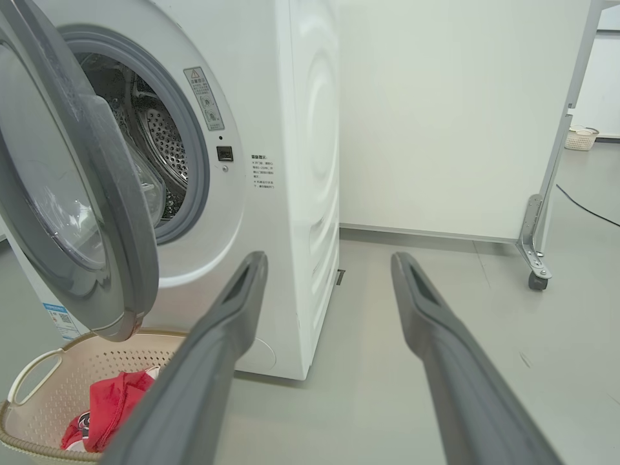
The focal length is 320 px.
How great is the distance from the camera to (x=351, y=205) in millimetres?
1102

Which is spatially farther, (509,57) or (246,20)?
(509,57)

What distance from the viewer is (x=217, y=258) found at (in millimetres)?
501

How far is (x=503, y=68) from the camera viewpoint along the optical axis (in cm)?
83.3

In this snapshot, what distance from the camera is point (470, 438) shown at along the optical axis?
0.053 m

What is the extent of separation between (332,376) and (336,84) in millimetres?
651

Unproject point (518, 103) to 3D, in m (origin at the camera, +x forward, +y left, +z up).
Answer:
(0.852, -0.562, 0.347)

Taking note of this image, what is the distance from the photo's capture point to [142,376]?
498mm

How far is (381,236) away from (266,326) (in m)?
0.754

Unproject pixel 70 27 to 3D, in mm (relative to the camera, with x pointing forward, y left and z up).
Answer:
(389, 288, 247)

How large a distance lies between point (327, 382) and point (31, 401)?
0.487 meters

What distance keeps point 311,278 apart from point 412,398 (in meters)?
0.297

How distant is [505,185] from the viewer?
93.9 centimetres

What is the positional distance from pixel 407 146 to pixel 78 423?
3.321 feet

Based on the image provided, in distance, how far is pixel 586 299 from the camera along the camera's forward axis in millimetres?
796

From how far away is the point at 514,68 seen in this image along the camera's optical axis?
0.826 metres

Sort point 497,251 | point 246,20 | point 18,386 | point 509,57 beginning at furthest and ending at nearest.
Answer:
1. point 497,251
2. point 509,57
3. point 18,386
4. point 246,20

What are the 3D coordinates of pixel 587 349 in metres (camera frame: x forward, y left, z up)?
(0.643, -0.609, -0.254)

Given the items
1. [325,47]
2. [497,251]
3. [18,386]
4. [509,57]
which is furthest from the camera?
[497,251]

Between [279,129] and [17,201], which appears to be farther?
[17,201]

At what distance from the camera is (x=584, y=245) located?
3.455ft

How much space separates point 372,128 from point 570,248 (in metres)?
0.797
